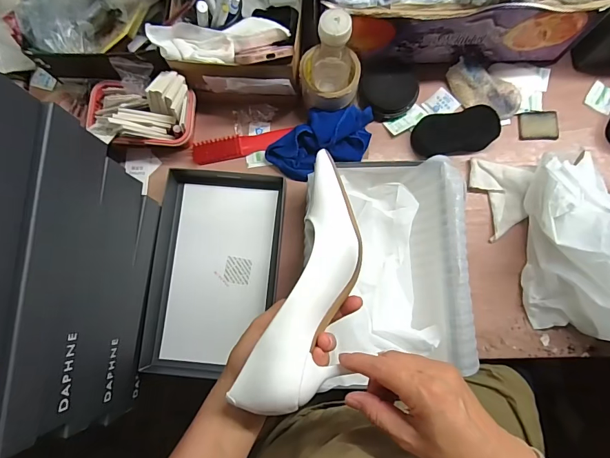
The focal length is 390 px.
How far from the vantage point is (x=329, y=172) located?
36.7 centimetres

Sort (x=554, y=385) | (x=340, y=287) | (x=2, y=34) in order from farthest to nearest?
(x=554, y=385)
(x=2, y=34)
(x=340, y=287)

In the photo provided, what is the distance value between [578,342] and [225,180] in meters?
0.58

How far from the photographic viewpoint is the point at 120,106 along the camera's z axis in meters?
0.57

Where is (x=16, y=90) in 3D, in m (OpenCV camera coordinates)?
(-0.237, -0.113, 0.316)

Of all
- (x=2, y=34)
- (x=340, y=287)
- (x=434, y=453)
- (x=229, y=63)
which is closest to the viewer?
(x=434, y=453)

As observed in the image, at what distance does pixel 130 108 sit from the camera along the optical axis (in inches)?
22.79

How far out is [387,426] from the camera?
0.978ft

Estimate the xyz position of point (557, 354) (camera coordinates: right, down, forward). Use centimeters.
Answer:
(36.8, 18.2, 56.1)

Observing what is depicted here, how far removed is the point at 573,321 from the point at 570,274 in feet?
0.33

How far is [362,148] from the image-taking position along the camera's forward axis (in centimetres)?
59.9

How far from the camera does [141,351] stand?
551 millimetres

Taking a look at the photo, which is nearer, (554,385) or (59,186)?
(59,186)

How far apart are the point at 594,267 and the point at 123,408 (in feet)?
2.08

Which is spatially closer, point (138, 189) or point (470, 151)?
point (138, 189)

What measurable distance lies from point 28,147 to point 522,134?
0.65m

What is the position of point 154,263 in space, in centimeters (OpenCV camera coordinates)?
(-22.4, 5.2, 57.3)

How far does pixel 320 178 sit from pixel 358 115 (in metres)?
0.27

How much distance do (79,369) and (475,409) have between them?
1.244ft

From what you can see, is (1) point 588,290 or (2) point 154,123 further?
(2) point 154,123

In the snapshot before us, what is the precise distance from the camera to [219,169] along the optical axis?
63.1 centimetres

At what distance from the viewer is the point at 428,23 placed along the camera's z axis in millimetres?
527

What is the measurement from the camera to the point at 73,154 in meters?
0.38
